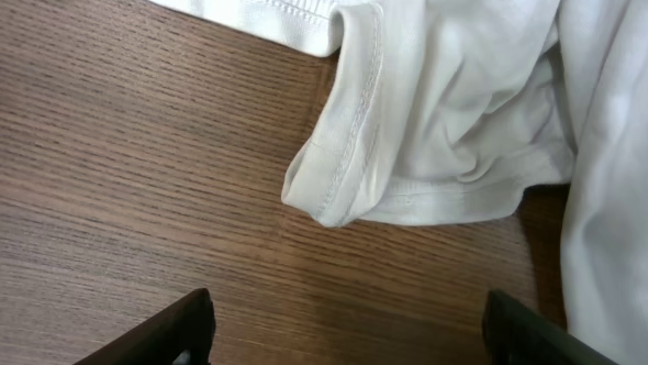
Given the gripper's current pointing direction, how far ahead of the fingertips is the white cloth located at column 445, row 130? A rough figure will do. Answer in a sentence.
The forward offset of the white cloth located at column 445, row 130 from the gripper's fingertips along the tool axis is 3 in.

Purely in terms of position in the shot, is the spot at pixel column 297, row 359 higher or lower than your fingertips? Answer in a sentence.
In the shot, the spot at pixel column 297, row 359 appears lower than the fingertips.

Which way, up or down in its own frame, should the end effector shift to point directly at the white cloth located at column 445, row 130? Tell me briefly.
You'd move up.

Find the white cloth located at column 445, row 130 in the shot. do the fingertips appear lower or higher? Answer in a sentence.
In the shot, the fingertips appear lower than the white cloth located at column 445, row 130.

